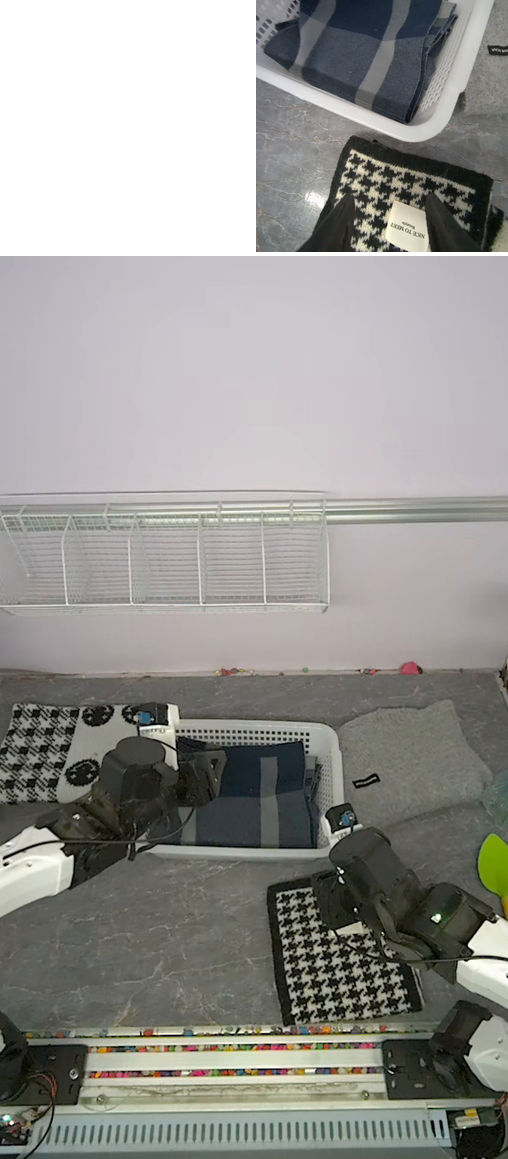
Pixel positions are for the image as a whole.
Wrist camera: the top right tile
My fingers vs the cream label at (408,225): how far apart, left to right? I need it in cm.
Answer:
2.0 cm right
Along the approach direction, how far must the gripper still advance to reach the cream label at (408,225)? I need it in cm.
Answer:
3.7 cm
